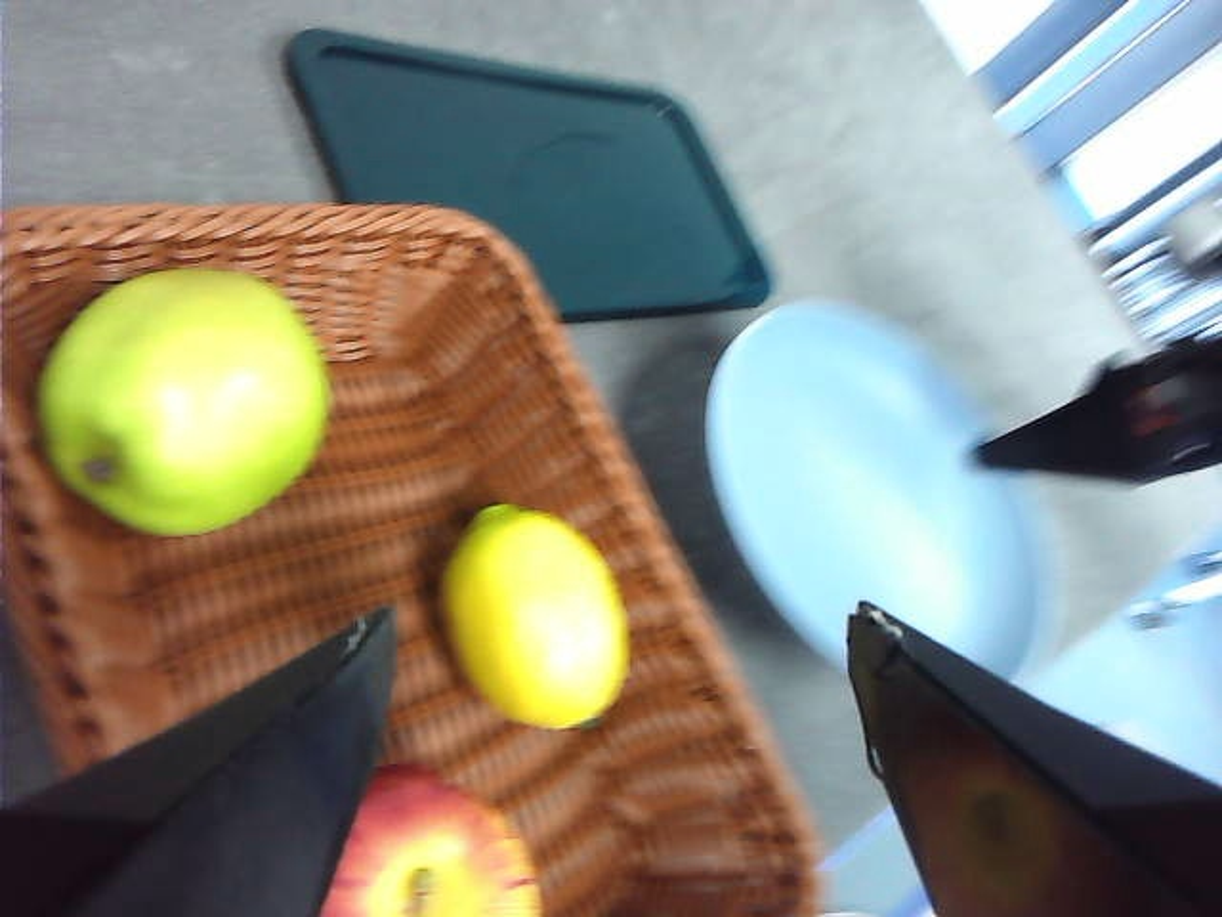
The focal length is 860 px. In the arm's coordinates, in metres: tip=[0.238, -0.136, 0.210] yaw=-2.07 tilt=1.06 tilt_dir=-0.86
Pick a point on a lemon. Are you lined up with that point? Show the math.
Lemon: pixel (537, 614)
Spot straight below the gripper: (281, 875)
Offset right in the image: about 0.051 m
Offset up in the image: about 0.073 m
Image right, in the arm's axes = (cos(yaw), sin(yaw)) = (cos(-2.07), sin(-2.07)) = (-0.479, -0.878)
Image up, in the arm's axes = (-sin(yaw), cos(yaw)) = (0.878, -0.479)
Move = offset right * image right + offset up * image up = 0.051 * (-0.479, -0.878) + 0.073 * (0.878, -0.479) = (0.040, -0.080) m
New position = tip + move = (0.238, -0.136) + (0.040, -0.080) = (0.278, -0.216) m
Length of the move = sqrt(0.040^2 + (-0.080)^2) = 0.089 m
Lined up (within 0.02 m)? 0.089 >= 0.02, so no
